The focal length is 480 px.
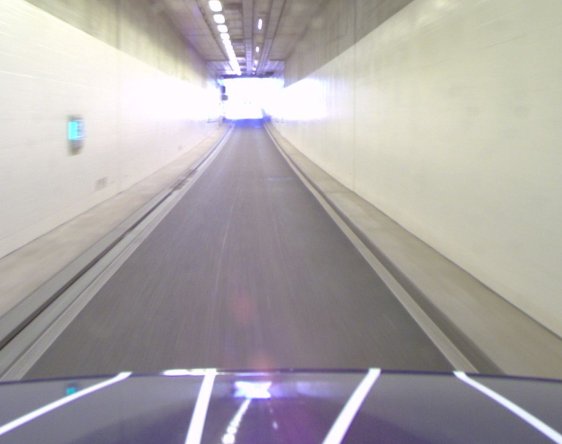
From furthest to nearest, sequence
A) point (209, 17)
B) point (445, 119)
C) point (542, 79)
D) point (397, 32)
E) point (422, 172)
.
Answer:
point (209, 17)
point (397, 32)
point (422, 172)
point (445, 119)
point (542, 79)

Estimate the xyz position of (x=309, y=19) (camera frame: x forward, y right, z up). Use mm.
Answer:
(15562, 952, 6697)

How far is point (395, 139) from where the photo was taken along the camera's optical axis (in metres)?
7.11

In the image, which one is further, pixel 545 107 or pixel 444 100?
pixel 444 100

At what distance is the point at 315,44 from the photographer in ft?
49.7

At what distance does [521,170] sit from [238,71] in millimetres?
37398

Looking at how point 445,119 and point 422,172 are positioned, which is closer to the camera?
point 445,119

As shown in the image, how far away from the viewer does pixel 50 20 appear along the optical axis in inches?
236

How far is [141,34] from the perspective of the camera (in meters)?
11.3

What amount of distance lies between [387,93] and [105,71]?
5.11 meters

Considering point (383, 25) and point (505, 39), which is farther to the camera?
point (383, 25)

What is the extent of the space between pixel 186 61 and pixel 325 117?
28.9 feet

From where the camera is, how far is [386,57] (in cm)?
734

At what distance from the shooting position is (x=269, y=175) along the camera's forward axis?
14.0m

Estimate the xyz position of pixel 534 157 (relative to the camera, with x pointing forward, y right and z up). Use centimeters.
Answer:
(377, 180, 48)

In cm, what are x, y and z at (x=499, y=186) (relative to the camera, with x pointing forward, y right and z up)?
(431, 177, 32)

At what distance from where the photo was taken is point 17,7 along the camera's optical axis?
5092 mm

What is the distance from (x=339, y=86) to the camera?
11.3 meters

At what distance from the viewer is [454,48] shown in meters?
4.95

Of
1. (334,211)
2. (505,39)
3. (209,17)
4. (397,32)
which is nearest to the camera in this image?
(505,39)

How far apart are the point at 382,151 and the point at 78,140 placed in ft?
15.8

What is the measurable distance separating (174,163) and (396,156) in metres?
11.3

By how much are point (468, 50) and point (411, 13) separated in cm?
180
